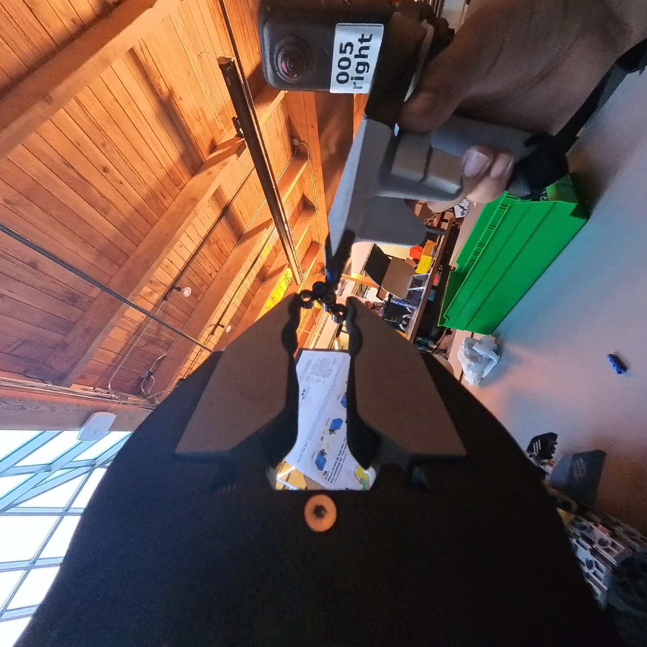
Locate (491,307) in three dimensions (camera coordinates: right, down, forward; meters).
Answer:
(0.320, -0.031, 0.517)

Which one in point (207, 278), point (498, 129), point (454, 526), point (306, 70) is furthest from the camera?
point (207, 278)

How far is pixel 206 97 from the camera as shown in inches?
113.53

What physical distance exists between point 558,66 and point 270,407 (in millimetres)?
220

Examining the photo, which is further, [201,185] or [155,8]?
[201,185]

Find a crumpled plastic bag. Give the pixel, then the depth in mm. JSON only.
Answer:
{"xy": [479, 353], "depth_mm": 518}

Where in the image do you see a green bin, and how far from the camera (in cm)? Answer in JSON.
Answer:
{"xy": [507, 266], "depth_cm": 45.1}

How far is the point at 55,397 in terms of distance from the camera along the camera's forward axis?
6.758 ft

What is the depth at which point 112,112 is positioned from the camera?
7.125 ft

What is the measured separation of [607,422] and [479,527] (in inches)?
11.40

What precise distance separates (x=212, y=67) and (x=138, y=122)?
1112 millimetres

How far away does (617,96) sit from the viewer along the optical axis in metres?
0.420

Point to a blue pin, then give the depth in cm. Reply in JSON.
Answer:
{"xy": [331, 278], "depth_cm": 13.2}

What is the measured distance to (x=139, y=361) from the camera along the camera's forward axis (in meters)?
3.328

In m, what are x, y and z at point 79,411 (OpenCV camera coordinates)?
(-1.994, 0.721, 2.220)

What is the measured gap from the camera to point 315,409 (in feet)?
2.116

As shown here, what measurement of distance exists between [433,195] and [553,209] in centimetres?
36.9

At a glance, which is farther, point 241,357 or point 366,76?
point 366,76

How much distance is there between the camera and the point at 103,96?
2079 mm

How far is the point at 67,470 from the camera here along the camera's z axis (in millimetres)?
4967

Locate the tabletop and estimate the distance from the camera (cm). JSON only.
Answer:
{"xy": [560, 350], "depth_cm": 33.1}
